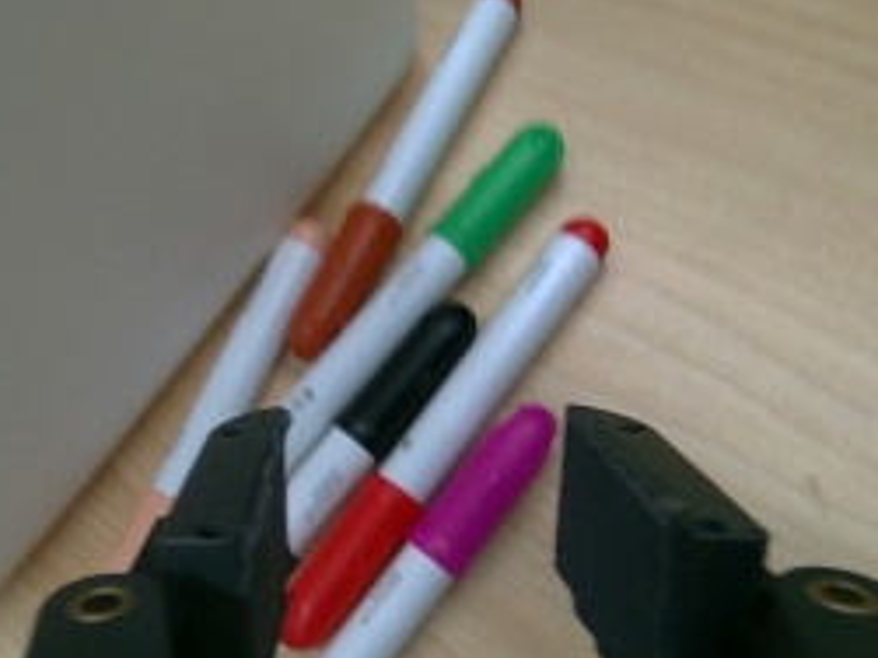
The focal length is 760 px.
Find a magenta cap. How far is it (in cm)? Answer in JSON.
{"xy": [491, 477], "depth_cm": 18.4}
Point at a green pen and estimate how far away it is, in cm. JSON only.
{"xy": [512, 180], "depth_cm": 20.9}
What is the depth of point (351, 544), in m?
0.19
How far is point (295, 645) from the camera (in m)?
0.18
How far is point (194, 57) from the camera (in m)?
0.15
